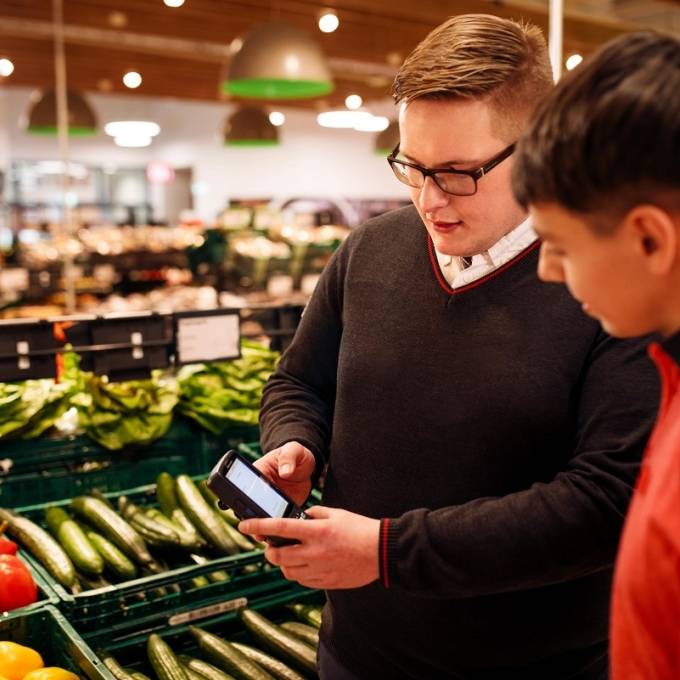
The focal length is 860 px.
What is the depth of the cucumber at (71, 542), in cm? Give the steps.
Edges: (50, 507), (98, 576)
Real size ≈ 22.8 cm
Apparent size = sqrt((98 - 50)^2 + (576 - 507)^2) = 84 px
Depth = focal length * real size / apparent size = 860 * 22.8 / 84 = 233.4 cm
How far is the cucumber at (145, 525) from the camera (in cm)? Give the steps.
Edges: (118, 506), (179, 545)
Real size ≈ 20.4 cm
Apparent size = sqrt((179 - 118)^2 + (545 - 506)^2) = 72 px
Depth = focal length * real size / apparent size = 860 * 20.4 / 72 = 243.7 cm
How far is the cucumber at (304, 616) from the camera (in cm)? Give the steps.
Edges: (287, 606), (321, 621)
Real size ≈ 10.1 cm
Apparent size = sqrt((321 - 287)^2 + (621 - 606)^2) = 37 px
Depth = focal length * real size / apparent size = 860 * 10.1 / 37 = 234.8 cm
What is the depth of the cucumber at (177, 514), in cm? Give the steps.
Edges: (160, 474), (195, 551)
Real size ≈ 25.7 cm
Apparent size = sqrt((195 - 160)^2 + (551 - 474)^2) = 85 px
Depth = focal length * real size / apparent size = 860 * 25.7 / 85 = 260.0 cm
